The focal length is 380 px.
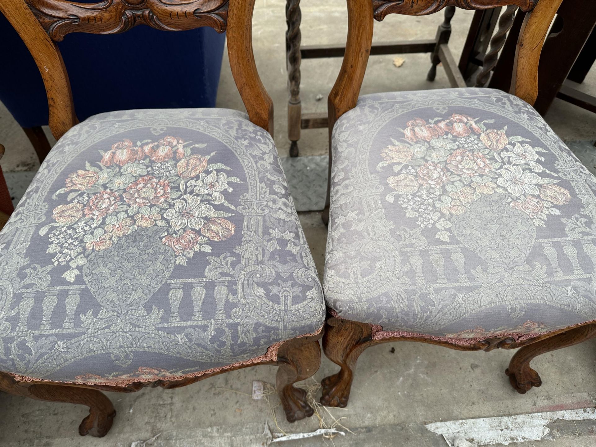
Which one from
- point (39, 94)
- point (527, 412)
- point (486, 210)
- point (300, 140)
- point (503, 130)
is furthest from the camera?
point (300, 140)

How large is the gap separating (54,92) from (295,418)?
892 mm

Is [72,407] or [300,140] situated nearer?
[72,407]

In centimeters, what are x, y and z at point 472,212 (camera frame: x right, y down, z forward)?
(30, -2, 65)

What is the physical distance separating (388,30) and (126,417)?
218 centimetres

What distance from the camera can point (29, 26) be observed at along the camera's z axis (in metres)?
0.69

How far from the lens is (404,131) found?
0.78 metres

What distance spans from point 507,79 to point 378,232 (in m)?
1.15

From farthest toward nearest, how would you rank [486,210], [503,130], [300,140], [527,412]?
1. [300,140]
2. [527,412]
3. [503,130]
4. [486,210]

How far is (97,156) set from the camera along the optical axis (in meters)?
0.73

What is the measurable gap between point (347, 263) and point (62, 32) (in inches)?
26.7

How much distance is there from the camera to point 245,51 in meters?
0.74

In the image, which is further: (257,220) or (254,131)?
(254,131)

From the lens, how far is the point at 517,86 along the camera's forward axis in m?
0.86

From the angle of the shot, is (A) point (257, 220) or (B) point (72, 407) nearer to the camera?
(A) point (257, 220)

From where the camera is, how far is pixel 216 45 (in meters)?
1.53

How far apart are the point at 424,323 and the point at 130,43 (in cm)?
109

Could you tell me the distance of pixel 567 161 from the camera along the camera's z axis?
73 centimetres

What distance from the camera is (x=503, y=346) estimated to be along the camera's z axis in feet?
2.36

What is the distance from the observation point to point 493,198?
67 cm

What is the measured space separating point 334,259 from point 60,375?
0.45m

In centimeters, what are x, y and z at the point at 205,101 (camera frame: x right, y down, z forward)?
(-33, -44, 138)

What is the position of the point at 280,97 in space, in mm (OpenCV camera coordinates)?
(-81, -587, 1793)
